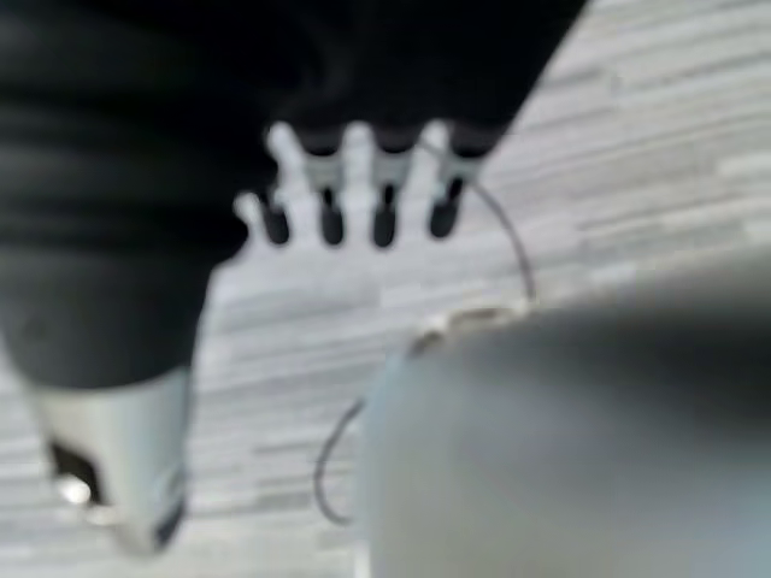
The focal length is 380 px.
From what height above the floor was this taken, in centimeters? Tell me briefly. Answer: It's 55.7 cm up.
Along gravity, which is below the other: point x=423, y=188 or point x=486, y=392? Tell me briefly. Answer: Point x=423, y=188 is lower.
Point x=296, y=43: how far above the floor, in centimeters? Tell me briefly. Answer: It's 51.5 cm up.
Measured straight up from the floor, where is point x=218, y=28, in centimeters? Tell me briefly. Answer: Its height is 52.3 cm.
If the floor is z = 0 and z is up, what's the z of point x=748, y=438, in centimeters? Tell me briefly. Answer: Its height is 45.9 cm.
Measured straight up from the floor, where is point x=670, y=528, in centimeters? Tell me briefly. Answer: Its height is 45.7 cm.
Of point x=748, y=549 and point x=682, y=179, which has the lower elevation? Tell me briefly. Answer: Point x=682, y=179 is lower.
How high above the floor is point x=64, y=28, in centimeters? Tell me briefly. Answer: It's 53.2 cm up.
